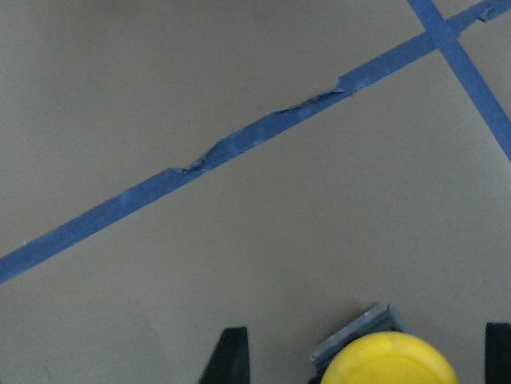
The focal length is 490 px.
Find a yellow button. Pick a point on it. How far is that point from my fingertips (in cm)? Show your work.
Where the fingertips would meet: at (364, 344), depth ≈ 16.0 cm
Yellow button: at (387, 376), depth ≈ 13.1 cm
Ahead = object depth - fingertip depth = 13.1 - 16.0 = -2.9 cm
Right of the fingertips ≈ 0.4 cm
Down from the fingertips ≈ -0.2 cm
Total distance = sqrt(ahead^2 + right^2 + down^2) = sqrt((-2.9)^2 + 0.4^2 + (-0.2)^2) = 2.9 cm
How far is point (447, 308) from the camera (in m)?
0.20
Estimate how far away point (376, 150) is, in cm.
21.3
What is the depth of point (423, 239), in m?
0.21
